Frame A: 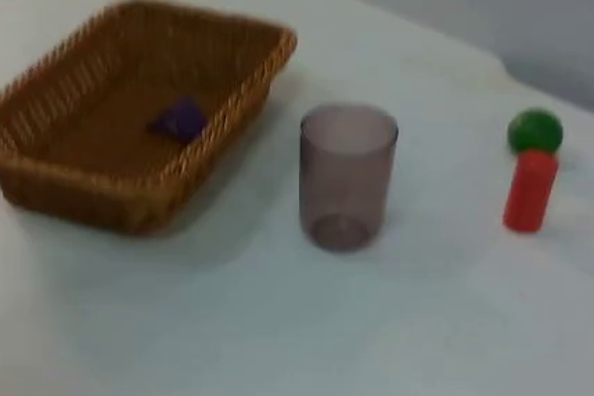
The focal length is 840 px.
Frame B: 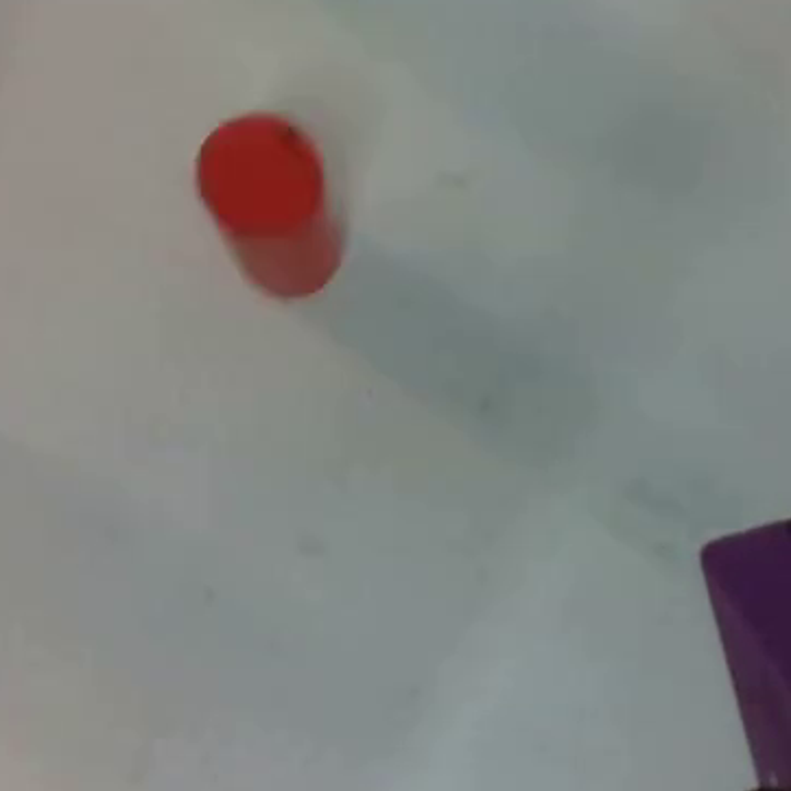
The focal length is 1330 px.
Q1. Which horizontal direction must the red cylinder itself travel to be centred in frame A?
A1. left

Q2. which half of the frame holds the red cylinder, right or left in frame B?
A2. left

